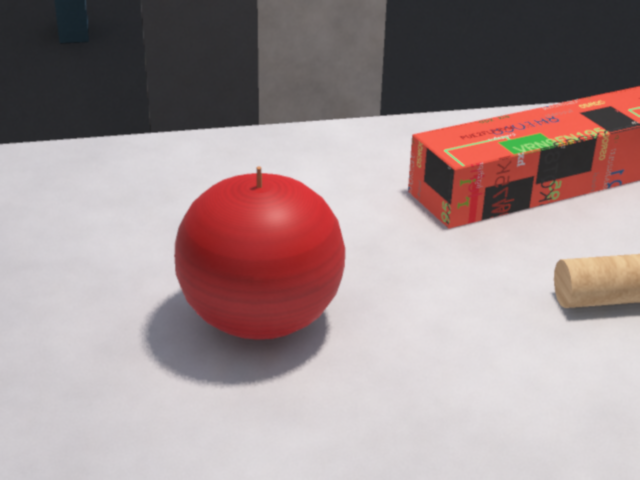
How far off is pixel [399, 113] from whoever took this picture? 2604mm
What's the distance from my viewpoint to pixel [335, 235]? 485mm
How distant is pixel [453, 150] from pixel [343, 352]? 155mm
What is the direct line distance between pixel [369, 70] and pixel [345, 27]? 116mm
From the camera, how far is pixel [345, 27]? 2184mm
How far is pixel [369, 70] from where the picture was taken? 2249mm
